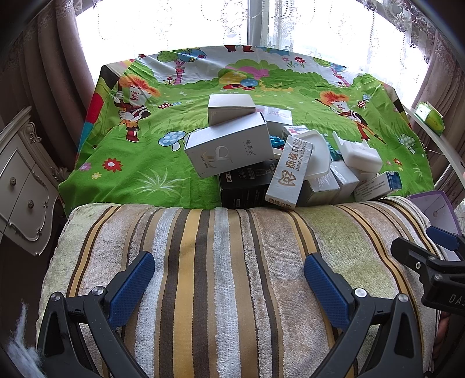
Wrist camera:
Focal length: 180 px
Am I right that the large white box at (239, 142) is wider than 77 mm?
no
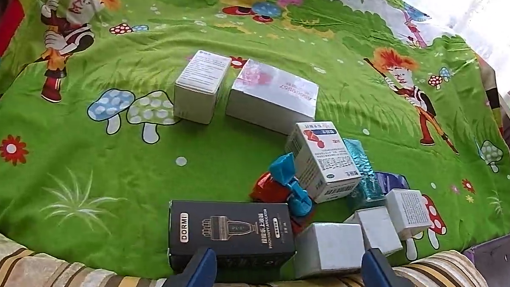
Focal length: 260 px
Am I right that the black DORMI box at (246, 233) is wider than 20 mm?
yes
